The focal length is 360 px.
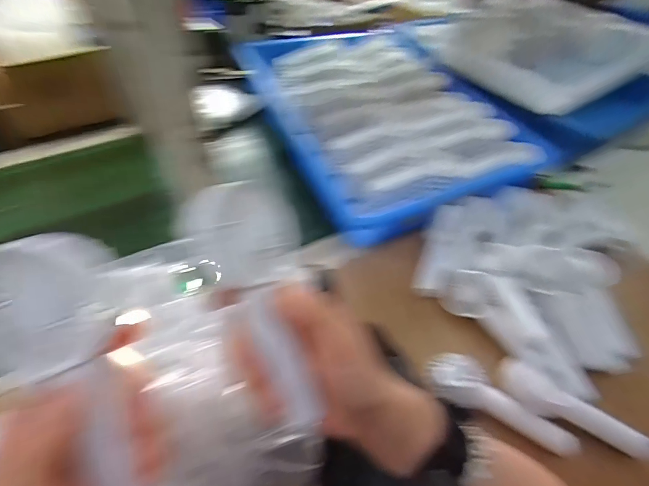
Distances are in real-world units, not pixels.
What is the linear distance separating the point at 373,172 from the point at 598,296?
340 millimetres

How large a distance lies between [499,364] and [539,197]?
26.9 centimetres

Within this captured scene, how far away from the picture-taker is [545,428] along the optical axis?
0.366 metres

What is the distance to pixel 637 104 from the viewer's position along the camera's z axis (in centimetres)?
78.0

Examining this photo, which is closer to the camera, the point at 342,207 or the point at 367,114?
the point at 342,207

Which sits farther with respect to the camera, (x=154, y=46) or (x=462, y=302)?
(x=154, y=46)

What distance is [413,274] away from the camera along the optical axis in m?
0.482

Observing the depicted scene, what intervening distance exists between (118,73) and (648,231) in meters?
1.190

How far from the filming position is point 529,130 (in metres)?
0.600

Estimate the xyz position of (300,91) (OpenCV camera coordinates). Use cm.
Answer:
(-4.8, -29.6, 69.6)

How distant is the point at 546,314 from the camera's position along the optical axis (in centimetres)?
43.2

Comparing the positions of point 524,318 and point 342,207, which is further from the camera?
point 342,207

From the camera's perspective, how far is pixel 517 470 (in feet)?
0.927

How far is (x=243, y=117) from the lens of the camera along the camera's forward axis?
0.687 metres

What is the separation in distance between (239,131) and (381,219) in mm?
355

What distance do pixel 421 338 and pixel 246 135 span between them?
488 millimetres

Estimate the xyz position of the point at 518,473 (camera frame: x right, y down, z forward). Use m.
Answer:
(0.154, 0.183, 0.282)

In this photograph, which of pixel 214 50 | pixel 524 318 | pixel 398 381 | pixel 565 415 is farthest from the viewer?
pixel 214 50

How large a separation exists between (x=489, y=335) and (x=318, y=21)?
819 millimetres

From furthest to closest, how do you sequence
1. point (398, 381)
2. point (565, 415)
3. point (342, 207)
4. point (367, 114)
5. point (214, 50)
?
point (214, 50) > point (367, 114) > point (342, 207) > point (565, 415) > point (398, 381)

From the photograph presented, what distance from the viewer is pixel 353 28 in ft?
2.841

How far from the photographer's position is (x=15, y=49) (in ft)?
2.140

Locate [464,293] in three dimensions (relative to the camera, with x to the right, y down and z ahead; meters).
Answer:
(0.179, 0.065, 0.454)
